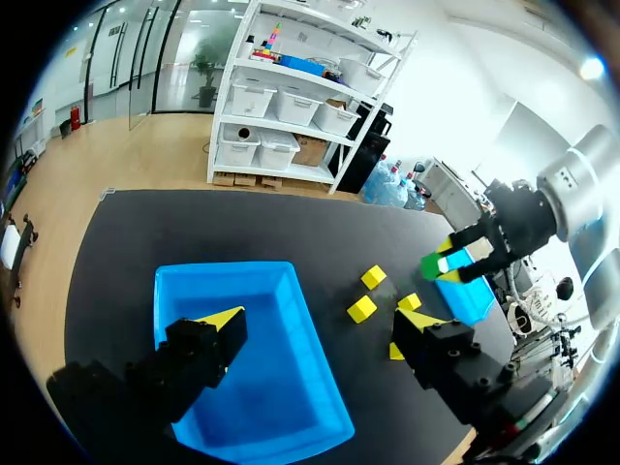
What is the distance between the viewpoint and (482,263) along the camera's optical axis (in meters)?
0.20

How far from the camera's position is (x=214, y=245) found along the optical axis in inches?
11.88

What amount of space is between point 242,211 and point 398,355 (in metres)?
0.38

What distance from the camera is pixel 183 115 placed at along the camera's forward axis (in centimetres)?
197.2

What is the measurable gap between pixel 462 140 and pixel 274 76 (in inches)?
111.88

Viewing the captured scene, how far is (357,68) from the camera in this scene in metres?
1.04

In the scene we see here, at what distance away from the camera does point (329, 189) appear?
6.293ft

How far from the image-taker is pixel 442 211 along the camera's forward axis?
2.93 m

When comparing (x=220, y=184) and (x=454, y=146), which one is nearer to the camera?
(x=220, y=184)

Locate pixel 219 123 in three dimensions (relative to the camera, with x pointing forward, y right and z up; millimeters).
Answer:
(1085, -662, 750)

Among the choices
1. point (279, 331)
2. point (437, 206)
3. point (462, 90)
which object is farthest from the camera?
point (437, 206)

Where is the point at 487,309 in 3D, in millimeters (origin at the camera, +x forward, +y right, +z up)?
(363, 430, -186)

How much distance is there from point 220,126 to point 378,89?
3.980ft

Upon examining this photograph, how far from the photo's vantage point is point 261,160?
1460mm

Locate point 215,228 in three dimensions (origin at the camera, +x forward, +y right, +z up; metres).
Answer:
(0.322, -0.180, 0.015)

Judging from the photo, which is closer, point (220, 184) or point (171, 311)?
point (171, 311)

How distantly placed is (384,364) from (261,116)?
57.01 inches

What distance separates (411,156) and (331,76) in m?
1.81

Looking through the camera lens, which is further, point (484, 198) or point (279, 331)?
point (484, 198)

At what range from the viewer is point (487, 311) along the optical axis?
0.35 meters

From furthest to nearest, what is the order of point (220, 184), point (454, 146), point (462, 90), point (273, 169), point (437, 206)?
point (437, 206), point (454, 146), point (462, 90), point (273, 169), point (220, 184)

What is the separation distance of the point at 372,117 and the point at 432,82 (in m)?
1.33

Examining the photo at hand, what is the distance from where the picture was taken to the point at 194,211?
32.4 cm
